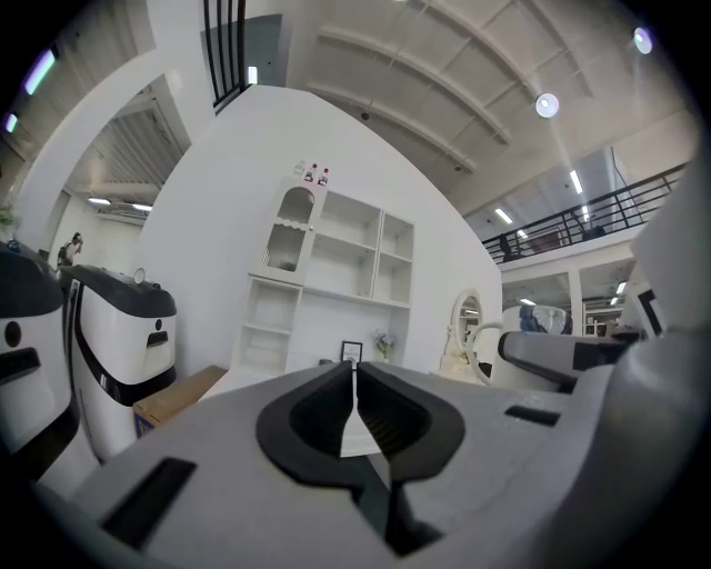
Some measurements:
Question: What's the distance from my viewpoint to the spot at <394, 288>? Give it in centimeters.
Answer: 130.1cm

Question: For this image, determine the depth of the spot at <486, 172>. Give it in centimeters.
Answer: 445.7cm

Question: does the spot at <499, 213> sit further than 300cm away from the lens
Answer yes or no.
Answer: yes

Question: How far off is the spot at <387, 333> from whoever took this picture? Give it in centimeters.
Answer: 120.1cm

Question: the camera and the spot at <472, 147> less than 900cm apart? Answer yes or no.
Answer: yes

